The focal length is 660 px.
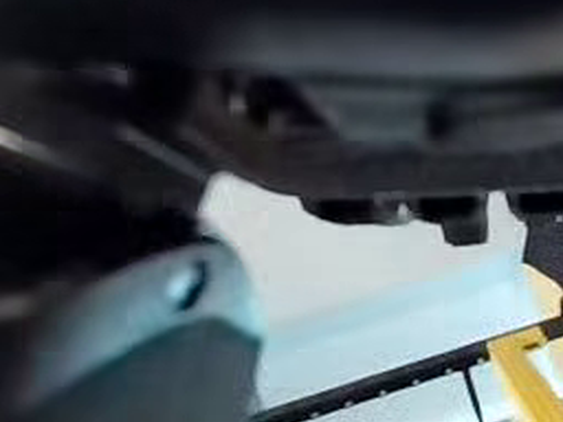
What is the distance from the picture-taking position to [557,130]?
0.06m

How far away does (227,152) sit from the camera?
0.07m

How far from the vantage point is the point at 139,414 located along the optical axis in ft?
0.21

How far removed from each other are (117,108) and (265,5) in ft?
0.06

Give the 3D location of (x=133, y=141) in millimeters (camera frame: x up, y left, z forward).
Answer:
(6, 13, 66)

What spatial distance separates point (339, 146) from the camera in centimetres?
6.8

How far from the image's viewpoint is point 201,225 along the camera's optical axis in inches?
2.72

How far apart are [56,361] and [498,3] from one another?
0.139 feet

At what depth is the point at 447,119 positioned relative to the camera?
62mm

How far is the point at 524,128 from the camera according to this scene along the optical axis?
61 mm

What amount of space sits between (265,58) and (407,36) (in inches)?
0.47

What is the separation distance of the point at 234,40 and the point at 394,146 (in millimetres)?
19

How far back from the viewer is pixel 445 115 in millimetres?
61

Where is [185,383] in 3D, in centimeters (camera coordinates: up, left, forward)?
(-1.7, 1.0, 6.8)

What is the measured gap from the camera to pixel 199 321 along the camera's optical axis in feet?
0.22

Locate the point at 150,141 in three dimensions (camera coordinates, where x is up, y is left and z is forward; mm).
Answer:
(6, 11, 67)
